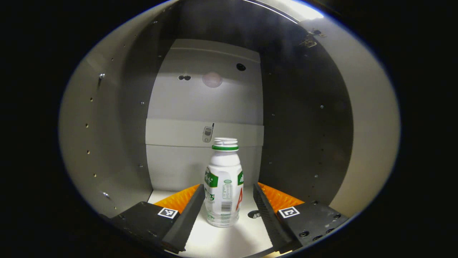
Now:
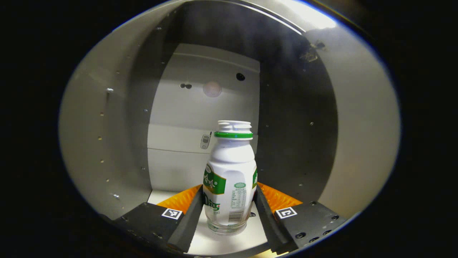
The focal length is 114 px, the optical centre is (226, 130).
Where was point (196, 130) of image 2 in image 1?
[197, 122]
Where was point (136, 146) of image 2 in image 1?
[133, 141]
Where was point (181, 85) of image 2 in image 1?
[180, 77]
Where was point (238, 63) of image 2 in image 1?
[238, 55]
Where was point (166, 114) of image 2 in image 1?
[164, 107]
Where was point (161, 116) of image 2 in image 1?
[159, 110]
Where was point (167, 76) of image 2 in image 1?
[165, 69]
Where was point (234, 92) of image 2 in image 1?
[235, 82]
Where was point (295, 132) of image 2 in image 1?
[303, 119]
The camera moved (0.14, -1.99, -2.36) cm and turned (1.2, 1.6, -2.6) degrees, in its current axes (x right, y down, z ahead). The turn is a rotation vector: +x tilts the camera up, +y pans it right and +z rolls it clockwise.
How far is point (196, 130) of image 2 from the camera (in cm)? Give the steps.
Match in image 1: (197, 122)
Lens distortion: small
With the camera's turn undone = (197, 122) rotated by (-1.2, -1.6, 2.6) degrees = (194, 123)
Parallax in y = 123 - 130 = -7 px, too small to triangulate
Depth ~ 31.8 cm
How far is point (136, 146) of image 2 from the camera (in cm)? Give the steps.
Match in image 1: (133, 141)
Lens distortion: too large to triangulate
Depth ~ 19.2 cm
